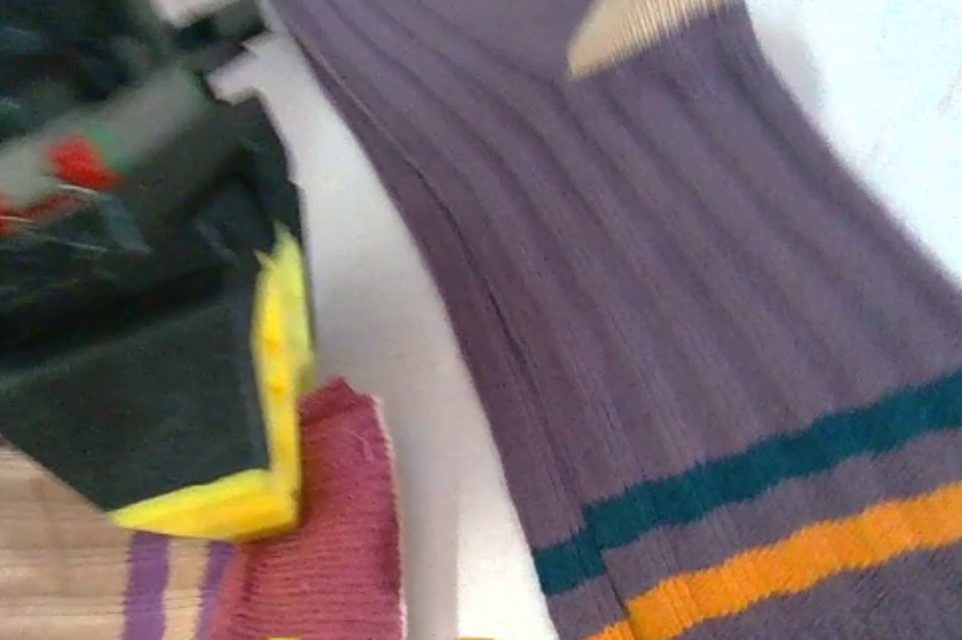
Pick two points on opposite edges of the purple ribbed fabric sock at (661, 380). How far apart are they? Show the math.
Actual size ≈ 9.1 cm
Edge pixels: (502, 454), (925, 259)
Size in pixels = √((925 - 502)² + (454 - 259)²) = 466 px
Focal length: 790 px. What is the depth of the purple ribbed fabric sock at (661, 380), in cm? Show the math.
Depth = focal length × actual size / size in pixels = 790 × 9.1 / 466 = 15.4 cm
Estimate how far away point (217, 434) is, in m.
0.134
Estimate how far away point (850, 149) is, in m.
0.179
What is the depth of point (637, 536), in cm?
15.0
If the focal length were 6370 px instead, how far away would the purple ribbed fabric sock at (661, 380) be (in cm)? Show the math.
Depth = focal length × actual size / size in pixels = 6370 × 9.1 / 466 = 124.4 cm
